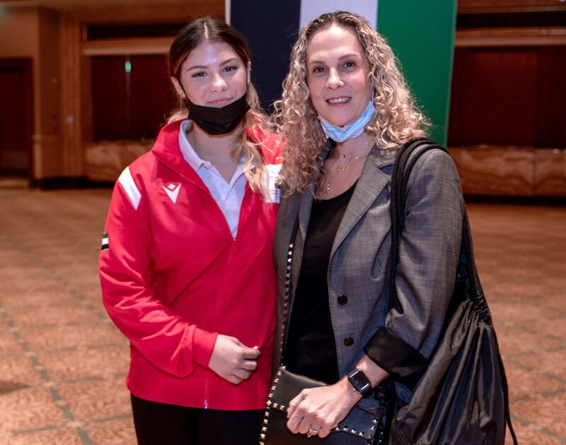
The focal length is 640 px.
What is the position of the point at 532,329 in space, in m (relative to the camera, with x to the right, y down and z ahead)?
(1.92, 0.83, 4.96)

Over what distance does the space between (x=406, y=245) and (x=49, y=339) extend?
3.80m

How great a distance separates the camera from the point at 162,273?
1861 millimetres

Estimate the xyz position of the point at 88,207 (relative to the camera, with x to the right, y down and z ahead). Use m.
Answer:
(-3.67, -0.29, 12.12)

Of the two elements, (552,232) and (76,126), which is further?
(76,126)

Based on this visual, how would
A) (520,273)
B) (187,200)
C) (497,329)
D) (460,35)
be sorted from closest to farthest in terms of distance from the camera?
(187,200) < (497,329) < (520,273) < (460,35)

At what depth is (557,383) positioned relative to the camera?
393 cm

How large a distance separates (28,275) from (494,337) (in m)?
5.99

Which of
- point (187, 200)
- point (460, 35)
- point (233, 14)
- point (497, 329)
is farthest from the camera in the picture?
point (460, 35)

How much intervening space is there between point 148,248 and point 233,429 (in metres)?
0.57

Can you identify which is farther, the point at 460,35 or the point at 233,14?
the point at 460,35

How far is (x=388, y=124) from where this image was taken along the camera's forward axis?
162 centimetres

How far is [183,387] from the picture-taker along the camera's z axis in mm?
1812

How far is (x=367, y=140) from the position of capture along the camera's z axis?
169 centimetres

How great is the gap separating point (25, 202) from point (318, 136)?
12.2 metres

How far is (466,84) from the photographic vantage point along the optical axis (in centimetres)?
1312

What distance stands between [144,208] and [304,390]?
665 millimetres

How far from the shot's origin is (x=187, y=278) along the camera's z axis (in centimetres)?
181

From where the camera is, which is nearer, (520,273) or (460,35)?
(520,273)

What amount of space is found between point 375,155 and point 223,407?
82 cm

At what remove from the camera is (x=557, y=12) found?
1216 cm

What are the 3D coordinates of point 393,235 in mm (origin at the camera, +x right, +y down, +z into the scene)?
(259, 31, 1516)

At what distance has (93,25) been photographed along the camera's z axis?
50.4 ft
